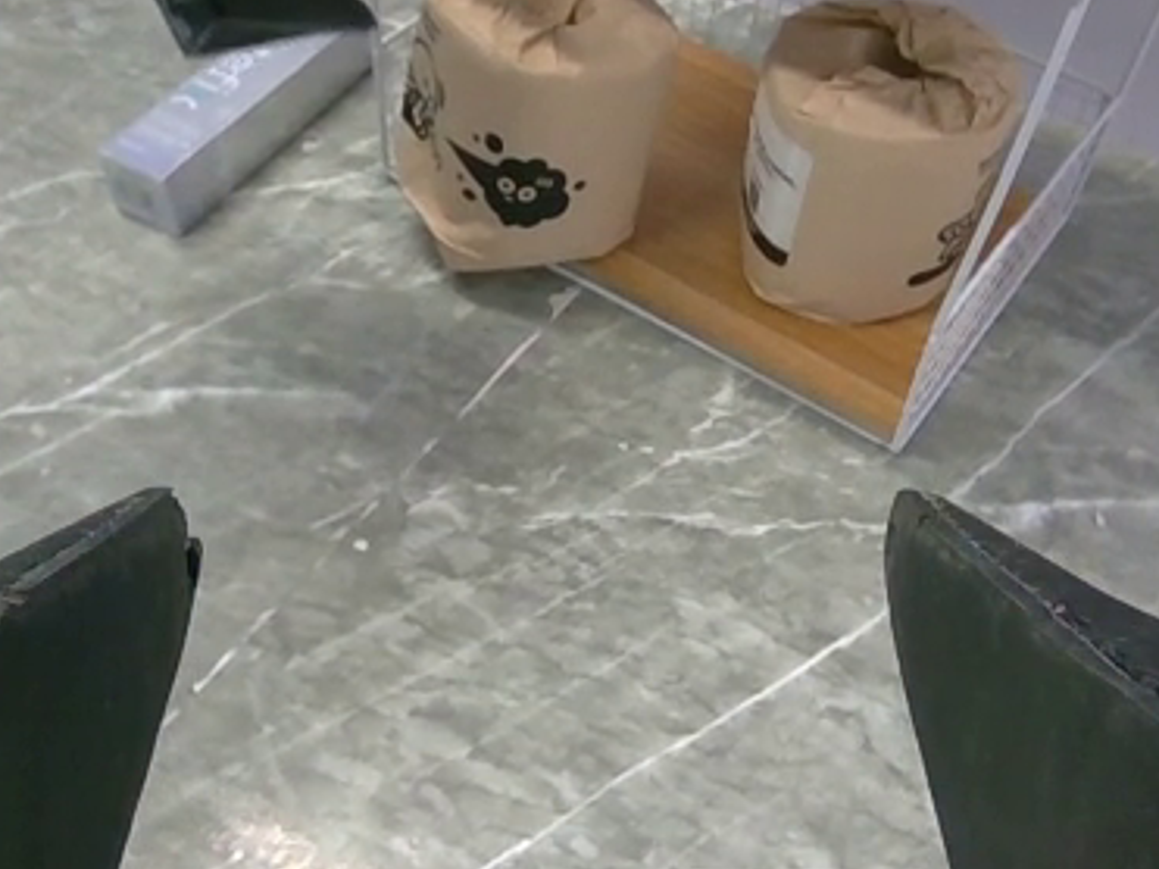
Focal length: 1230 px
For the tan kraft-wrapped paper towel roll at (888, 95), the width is 103mm.
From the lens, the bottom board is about 595mm away.
